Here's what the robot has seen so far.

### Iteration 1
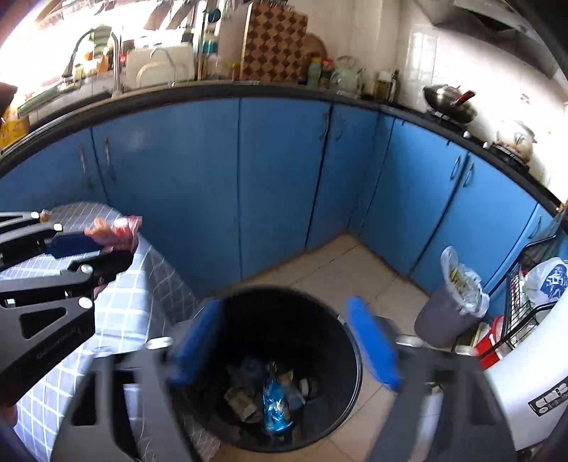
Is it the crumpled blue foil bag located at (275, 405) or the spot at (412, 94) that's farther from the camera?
the spot at (412, 94)
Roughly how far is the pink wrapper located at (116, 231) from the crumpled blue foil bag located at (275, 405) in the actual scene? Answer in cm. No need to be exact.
40 cm

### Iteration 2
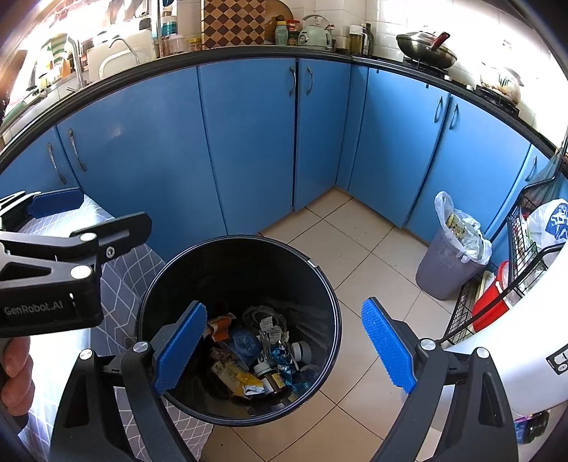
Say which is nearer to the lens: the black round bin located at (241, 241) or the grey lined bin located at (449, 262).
the black round bin
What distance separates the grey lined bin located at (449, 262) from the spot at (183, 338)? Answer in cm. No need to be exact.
87 cm
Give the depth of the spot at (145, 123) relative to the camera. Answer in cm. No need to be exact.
39 cm
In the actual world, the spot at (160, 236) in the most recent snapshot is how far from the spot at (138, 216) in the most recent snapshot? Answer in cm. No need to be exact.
60 cm
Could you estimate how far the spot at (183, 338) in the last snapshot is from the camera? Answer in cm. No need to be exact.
8 cm
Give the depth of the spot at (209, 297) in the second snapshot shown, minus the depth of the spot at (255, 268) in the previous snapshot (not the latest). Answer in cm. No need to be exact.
-61 cm
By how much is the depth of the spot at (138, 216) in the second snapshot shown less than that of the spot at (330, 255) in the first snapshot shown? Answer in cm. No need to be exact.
106 cm
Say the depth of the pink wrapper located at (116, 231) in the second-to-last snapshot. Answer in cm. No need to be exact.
10 cm
